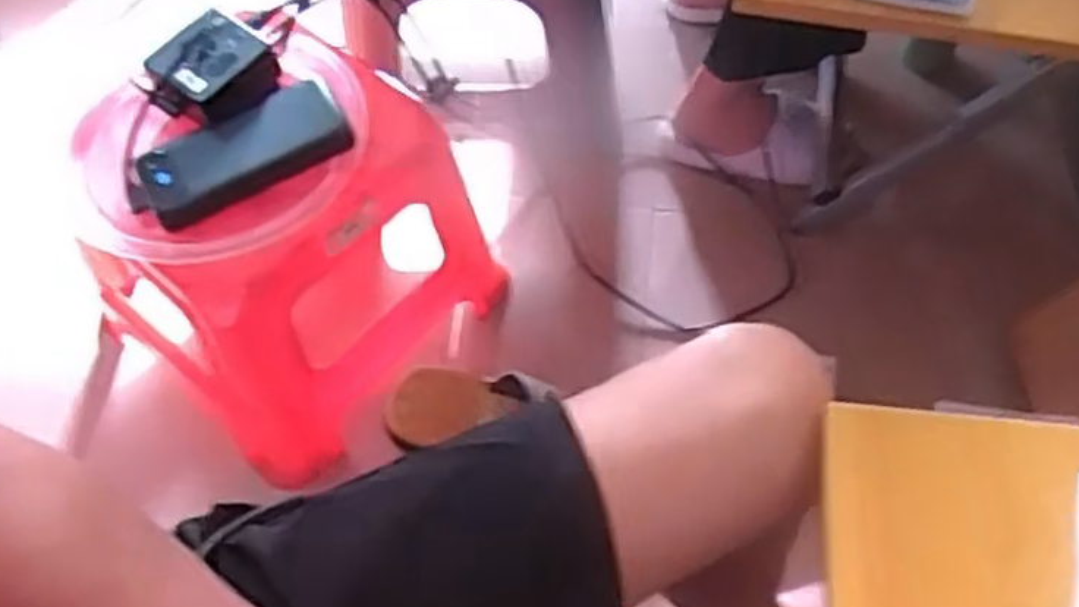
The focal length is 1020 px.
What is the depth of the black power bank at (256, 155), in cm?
79.4
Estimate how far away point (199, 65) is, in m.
0.809
